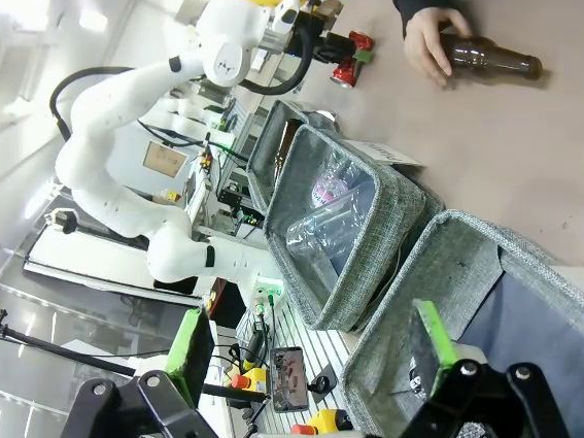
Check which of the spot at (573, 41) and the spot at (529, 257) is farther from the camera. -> the spot at (573, 41)
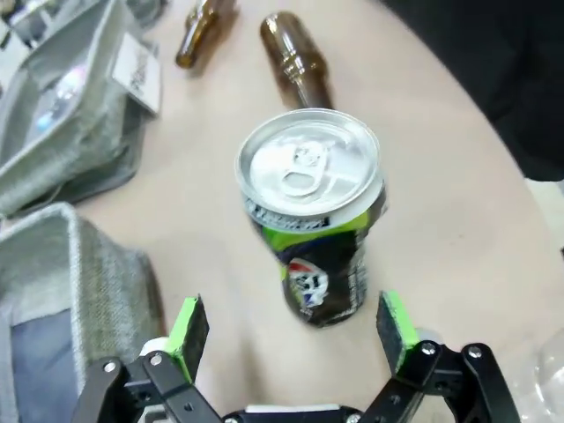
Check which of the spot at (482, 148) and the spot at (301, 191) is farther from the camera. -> the spot at (482, 148)
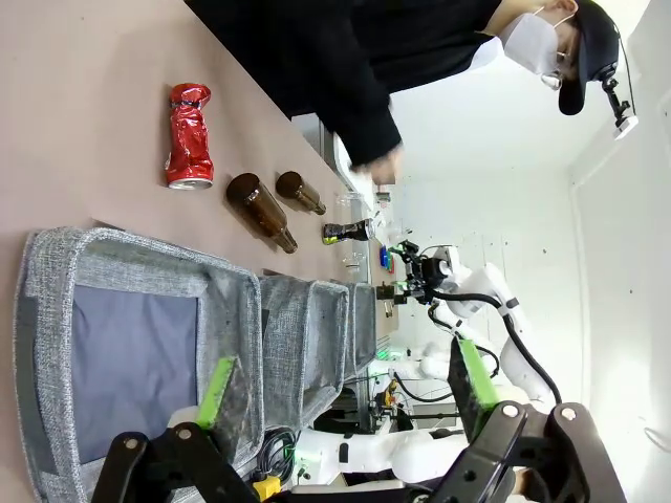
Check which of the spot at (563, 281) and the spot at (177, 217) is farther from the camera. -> the spot at (563, 281)
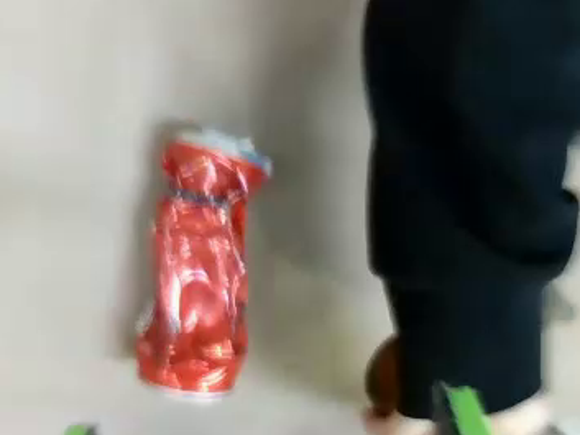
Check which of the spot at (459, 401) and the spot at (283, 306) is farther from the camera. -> the spot at (283, 306)
